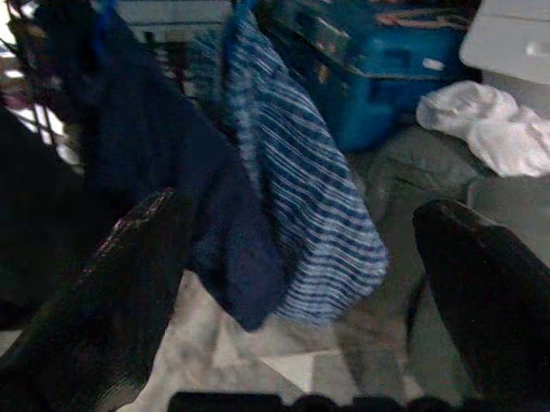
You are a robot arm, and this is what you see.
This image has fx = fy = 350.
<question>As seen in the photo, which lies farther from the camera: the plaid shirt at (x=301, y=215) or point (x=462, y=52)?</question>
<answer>Measured from the camera, the farther of the plaid shirt at (x=301, y=215) and point (x=462, y=52) is point (x=462, y=52).</answer>
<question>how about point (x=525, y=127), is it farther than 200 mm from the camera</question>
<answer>Yes</answer>
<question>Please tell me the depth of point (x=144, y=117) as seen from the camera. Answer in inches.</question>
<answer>The estimated depth of point (x=144, y=117) from the camera is 13.1 in.</answer>
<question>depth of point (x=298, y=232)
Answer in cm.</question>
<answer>Along the camera's viewing axis, point (x=298, y=232) is 39.3 cm out.</answer>
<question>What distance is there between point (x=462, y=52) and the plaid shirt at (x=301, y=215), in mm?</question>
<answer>distance from point (x=462, y=52) to the plaid shirt at (x=301, y=215) is roughly 470 mm</answer>
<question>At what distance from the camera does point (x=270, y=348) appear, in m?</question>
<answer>Measured from the camera, point (x=270, y=348) is 0.819 m away.</answer>
